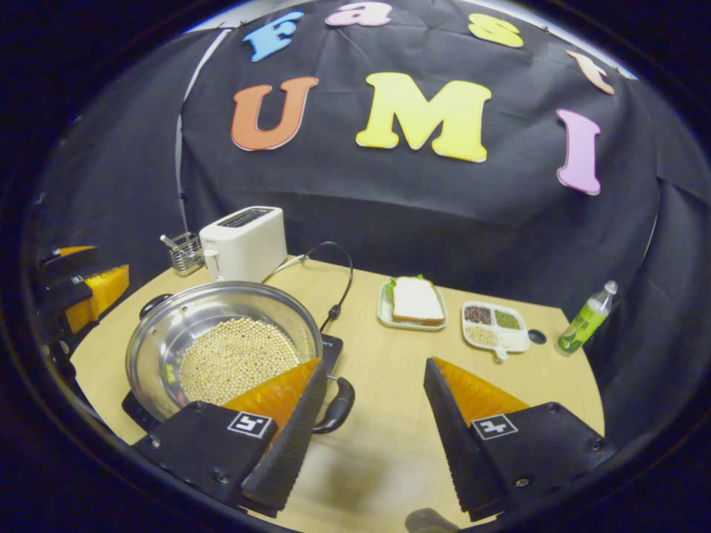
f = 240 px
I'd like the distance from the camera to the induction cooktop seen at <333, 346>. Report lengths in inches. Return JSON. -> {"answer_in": 13.7}
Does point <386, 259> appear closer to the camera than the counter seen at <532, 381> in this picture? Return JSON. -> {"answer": false}
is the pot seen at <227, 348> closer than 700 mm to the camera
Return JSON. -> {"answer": true}
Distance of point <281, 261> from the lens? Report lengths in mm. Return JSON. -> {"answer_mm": 651}
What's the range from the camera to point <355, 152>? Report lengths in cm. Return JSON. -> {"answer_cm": 59.8}
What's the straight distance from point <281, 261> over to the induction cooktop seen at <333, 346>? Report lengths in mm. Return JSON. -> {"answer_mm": 382}
